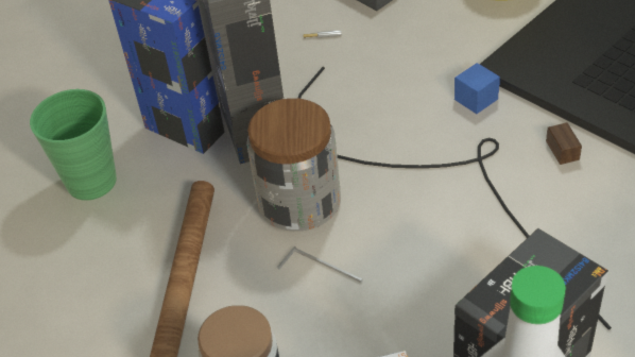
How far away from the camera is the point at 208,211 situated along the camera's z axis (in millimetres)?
1042

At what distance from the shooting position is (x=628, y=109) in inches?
43.15

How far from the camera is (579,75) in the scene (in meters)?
1.137

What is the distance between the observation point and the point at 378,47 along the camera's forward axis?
1220 millimetres

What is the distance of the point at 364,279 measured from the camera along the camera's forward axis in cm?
98.4

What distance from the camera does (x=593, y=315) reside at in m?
0.805

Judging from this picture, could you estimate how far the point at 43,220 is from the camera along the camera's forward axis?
1.073m

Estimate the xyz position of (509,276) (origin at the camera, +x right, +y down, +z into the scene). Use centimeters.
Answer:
(14.4, 7.4, 77.7)

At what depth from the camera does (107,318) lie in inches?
38.46

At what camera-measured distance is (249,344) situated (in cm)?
78.8

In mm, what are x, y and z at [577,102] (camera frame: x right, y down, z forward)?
(277, -81, 1110)

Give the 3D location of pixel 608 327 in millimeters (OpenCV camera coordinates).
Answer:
(260, 133, 922)
